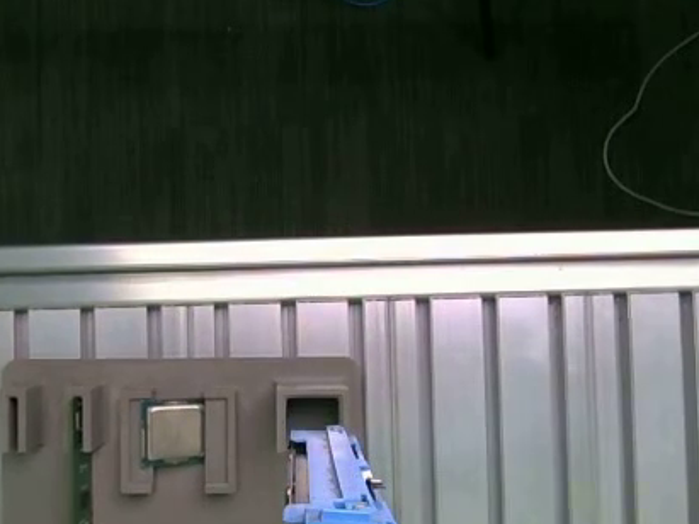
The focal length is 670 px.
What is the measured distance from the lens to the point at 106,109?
1203mm

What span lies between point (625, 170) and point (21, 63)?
1124mm

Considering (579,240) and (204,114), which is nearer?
(579,240)

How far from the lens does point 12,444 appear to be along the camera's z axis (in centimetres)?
34.7

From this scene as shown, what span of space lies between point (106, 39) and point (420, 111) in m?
0.589

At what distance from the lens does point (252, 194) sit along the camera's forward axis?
3.976 ft

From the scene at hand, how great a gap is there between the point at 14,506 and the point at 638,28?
4.380 ft

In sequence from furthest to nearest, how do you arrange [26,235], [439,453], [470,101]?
[470,101]
[26,235]
[439,453]

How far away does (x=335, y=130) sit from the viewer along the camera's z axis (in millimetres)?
1239

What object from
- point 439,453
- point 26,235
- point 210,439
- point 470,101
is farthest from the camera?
point 470,101

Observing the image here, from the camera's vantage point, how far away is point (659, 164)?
1295mm

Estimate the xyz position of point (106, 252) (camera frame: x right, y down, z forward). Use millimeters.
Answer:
(-143, -6, 387)

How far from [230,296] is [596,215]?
1.028 meters

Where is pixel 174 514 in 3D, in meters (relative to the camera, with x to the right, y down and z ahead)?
(-0.100, 0.145, 0.371)

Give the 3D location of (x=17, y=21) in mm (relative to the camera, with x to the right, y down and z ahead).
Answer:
(-606, -441, 1202)

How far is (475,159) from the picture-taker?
4.134ft

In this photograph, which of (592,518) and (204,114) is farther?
(204,114)

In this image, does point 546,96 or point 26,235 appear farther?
point 546,96

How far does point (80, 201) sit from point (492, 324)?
38.30 inches

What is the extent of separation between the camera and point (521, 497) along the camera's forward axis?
397 mm

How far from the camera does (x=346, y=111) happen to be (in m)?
1.244

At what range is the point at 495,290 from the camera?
16.03 inches

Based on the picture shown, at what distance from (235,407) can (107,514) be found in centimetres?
9.6
